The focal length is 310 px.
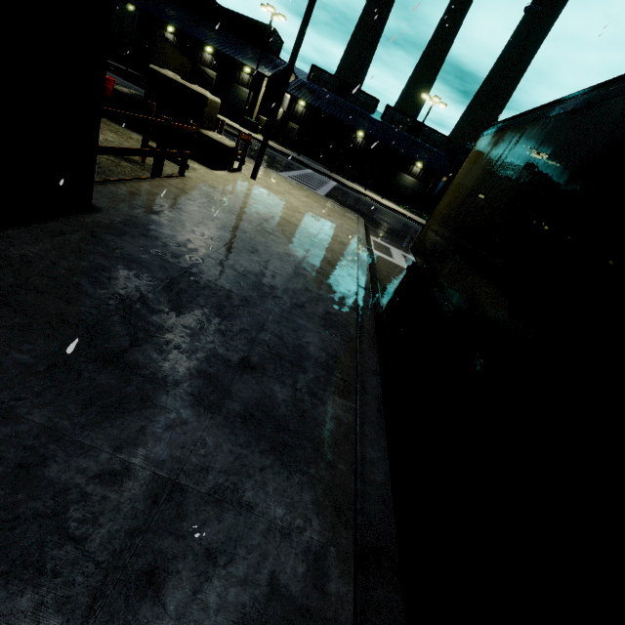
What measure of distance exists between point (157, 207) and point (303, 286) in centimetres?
288

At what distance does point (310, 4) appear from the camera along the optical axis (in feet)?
29.5

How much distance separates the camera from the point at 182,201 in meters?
6.18

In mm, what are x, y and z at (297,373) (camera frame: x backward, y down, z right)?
(-3326, 650, -161)

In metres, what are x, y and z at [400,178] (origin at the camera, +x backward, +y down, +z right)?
(-46.59, -20.02, 13.18)

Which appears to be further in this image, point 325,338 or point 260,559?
point 325,338

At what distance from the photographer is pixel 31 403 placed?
196cm

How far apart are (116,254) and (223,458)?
285 cm

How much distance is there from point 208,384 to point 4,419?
1252 mm

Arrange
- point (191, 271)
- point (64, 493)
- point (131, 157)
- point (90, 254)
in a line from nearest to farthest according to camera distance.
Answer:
1. point (64, 493)
2. point (90, 254)
3. point (191, 271)
4. point (131, 157)

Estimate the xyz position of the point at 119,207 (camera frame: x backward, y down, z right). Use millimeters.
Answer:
(-4773, -1604, -2946)

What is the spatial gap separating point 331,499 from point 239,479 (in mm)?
700

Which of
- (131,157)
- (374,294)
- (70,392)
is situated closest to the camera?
(70,392)

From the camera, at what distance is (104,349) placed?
2.53 metres

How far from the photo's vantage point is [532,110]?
466 centimetres

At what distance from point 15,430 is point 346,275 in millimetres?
5723

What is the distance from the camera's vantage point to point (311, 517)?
2.13 meters

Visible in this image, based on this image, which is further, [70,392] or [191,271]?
[191,271]

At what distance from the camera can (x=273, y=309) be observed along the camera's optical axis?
167 inches

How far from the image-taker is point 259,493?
2107 mm

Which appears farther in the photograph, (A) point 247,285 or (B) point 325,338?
(A) point 247,285

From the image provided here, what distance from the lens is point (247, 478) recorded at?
2.16m

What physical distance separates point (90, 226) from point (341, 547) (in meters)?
4.45
